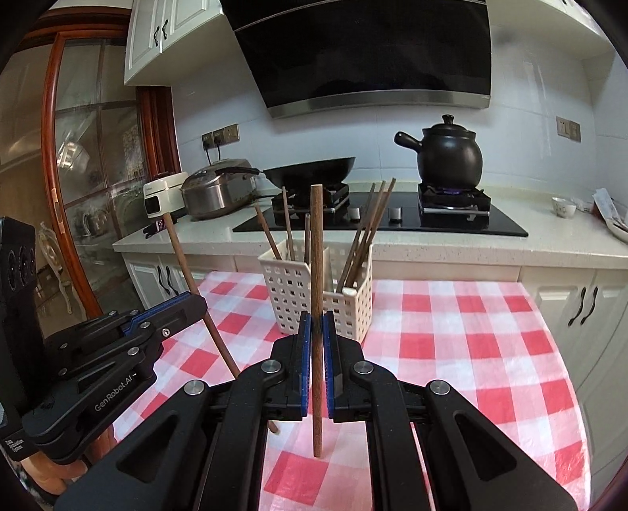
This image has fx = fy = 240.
The 3D distance between the spot at (377,151) and the spot at (337,465) comes to 1031 millimeters.
Of the spot at (285,432) and the spot at (337,465), the camera is closer to the spot at (337,465).
The z-distance from the camera to the spot at (377,151) is 944 millimeters.
The real-world distance between the spot at (285,432) and the spot at (207,351) is approximately 215 millimeters.
The estimated depth of the spot at (238,88) from the camera is 990 millimeters.
Along the camera's viewing axis, the spot at (207,351) is 379 millimeters out.
In this image, the depth of the spot at (208,212) is roughly 898 millimeters.
